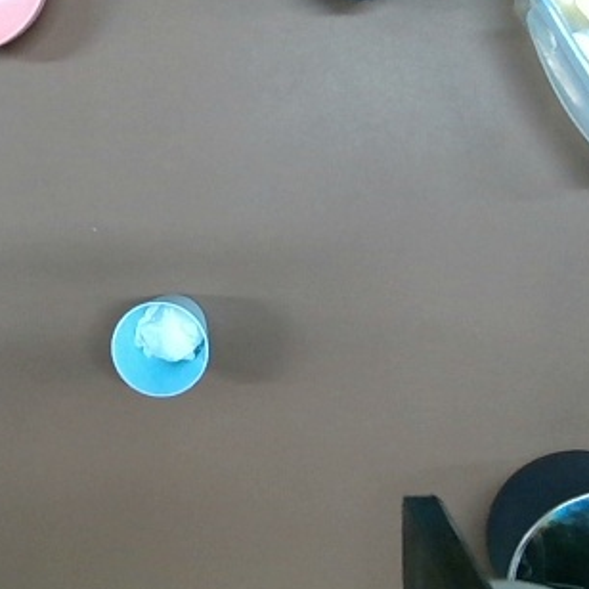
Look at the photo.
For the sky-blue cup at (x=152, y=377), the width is 8.0 centimetres.
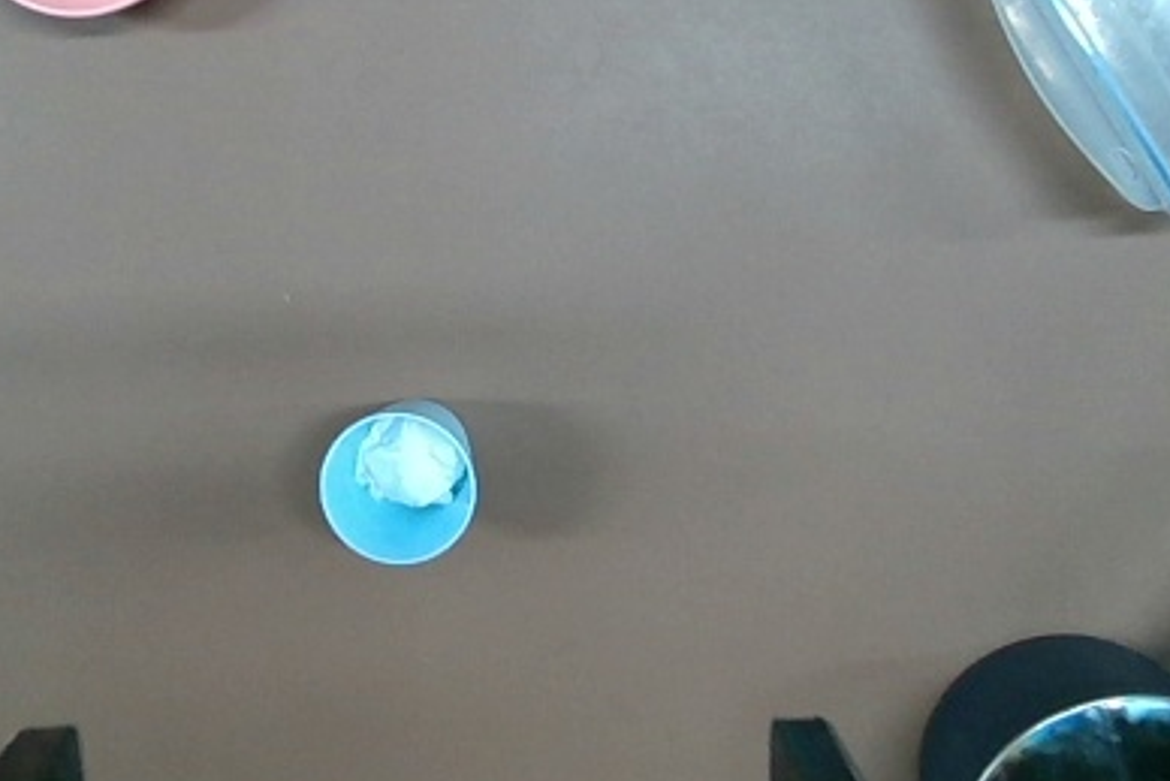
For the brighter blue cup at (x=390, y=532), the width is 7.9 centimetres.
